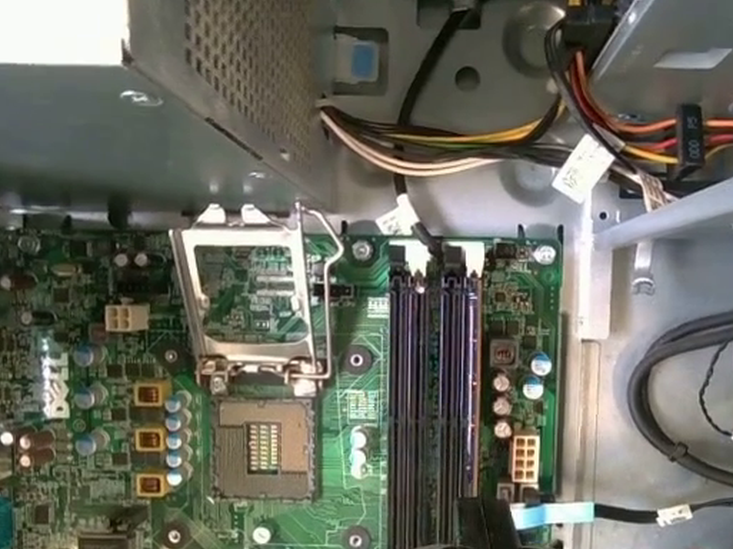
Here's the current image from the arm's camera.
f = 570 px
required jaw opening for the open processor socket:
4.0 cm
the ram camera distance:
21.2 cm
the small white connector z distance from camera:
21.8 cm
